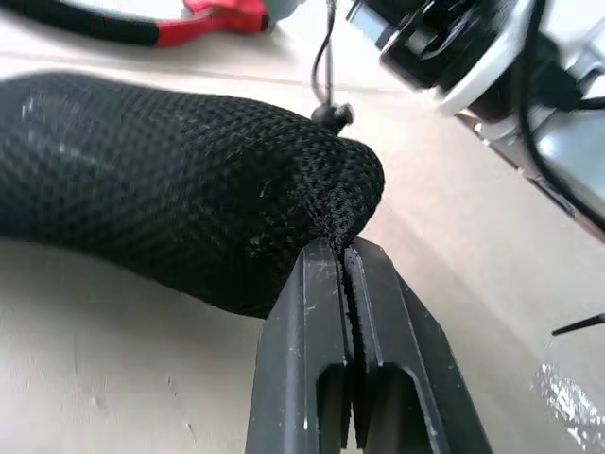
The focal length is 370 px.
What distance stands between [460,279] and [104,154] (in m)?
0.228

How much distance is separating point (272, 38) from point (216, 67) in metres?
0.136

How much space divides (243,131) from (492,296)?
0.225 metres

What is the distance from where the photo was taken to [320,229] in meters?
0.095

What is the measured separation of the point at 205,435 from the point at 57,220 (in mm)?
77

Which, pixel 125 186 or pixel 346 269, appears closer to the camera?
pixel 346 269

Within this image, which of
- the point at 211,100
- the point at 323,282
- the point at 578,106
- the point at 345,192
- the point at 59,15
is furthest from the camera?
the point at 59,15

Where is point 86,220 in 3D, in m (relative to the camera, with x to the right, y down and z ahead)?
(-0.063, -0.002, 0.108)

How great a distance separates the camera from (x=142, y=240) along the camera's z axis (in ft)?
0.346

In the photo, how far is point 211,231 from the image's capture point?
0.102m

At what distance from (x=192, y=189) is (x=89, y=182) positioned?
31mm

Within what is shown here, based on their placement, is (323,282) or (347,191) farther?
(347,191)

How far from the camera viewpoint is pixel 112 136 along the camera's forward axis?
0.112 meters

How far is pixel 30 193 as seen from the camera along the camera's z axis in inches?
4.26

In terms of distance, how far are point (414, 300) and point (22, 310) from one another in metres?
0.114

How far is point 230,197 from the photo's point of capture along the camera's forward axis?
102 mm

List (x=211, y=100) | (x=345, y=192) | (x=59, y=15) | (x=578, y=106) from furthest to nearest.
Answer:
(x=59, y=15), (x=578, y=106), (x=211, y=100), (x=345, y=192)

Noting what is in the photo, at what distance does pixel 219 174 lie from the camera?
0.104 m

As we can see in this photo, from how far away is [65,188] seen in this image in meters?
0.107

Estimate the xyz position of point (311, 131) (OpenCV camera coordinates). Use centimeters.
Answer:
(0.3, -2.9, 11.2)

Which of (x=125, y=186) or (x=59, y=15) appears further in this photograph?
(x=59, y=15)

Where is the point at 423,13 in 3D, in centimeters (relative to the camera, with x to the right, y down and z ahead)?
(4.8, -8.5, 14.8)

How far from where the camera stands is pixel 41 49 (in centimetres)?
20.0
